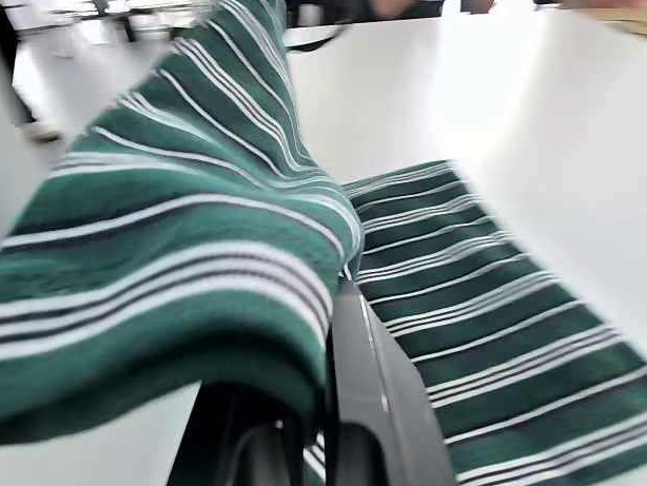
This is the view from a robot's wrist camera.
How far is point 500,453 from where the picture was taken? 12.0 cm.
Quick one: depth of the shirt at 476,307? 16.7 cm.
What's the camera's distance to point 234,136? 11.1 cm.
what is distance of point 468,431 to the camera 12.6 cm.
